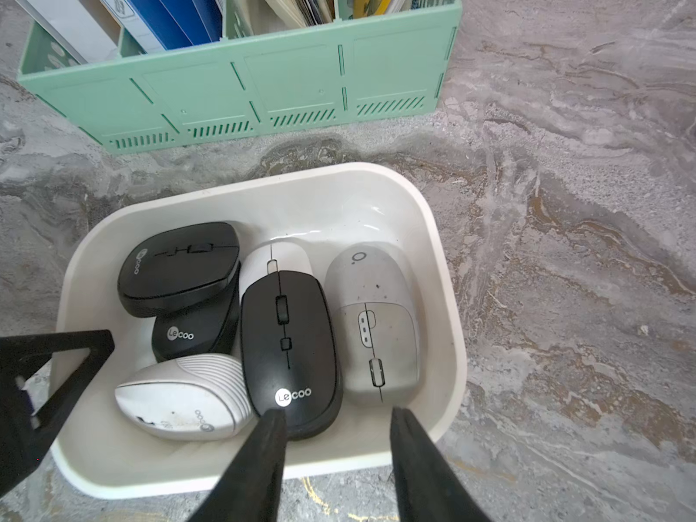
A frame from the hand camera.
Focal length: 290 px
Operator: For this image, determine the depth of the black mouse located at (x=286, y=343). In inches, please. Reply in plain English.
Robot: The black mouse located at (x=286, y=343) has a depth from the camera of 6.8 in.
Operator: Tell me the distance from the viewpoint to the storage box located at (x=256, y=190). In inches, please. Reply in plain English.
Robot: The storage box located at (x=256, y=190) lies at roughly 8.1 in from the camera.
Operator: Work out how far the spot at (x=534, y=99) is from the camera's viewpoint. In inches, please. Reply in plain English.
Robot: The image puts the spot at (x=534, y=99) at a depth of 10.7 in.
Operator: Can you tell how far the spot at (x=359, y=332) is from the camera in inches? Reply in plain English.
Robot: The depth of the spot at (x=359, y=332) is 7.6 in.
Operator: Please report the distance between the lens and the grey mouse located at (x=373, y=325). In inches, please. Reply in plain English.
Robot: In camera coordinates, the grey mouse located at (x=373, y=325) has a depth of 7.6 in.
